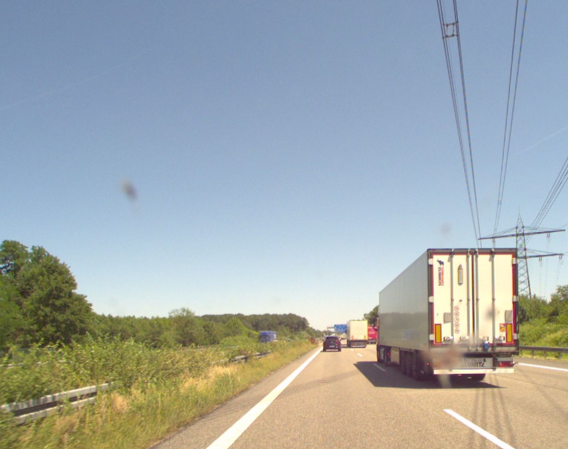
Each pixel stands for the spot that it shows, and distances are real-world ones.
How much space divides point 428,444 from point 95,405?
481 centimetres

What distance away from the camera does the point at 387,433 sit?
7.05 metres

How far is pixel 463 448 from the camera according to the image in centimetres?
596

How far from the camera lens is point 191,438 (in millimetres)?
7294

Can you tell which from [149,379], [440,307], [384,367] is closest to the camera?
[149,379]

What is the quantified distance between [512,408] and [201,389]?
688cm

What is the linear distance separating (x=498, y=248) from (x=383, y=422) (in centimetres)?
684

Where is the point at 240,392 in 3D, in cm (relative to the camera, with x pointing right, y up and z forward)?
(-121, -462, 1324)

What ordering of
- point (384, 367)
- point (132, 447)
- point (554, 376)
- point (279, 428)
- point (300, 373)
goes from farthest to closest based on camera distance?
1. point (384, 367)
2. point (300, 373)
3. point (554, 376)
4. point (279, 428)
5. point (132, 447)

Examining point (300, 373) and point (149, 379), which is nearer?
point (149, 379)

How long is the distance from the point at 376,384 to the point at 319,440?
28.9 feet

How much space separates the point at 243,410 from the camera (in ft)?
32.8

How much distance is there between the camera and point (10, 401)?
623 cm

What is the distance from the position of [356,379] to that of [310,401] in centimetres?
634

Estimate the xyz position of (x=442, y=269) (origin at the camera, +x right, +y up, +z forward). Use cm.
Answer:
(430, -117, 1286)

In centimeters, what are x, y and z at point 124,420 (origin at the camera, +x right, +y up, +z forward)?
(-238, -287, 708)

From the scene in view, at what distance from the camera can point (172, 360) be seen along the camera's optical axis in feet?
37.5

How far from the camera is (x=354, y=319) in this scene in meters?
67.1

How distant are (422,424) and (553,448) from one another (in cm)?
249

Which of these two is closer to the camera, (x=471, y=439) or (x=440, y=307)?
(x=471, y=439)

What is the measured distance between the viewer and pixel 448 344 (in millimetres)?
12269

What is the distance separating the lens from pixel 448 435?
680 centimetres
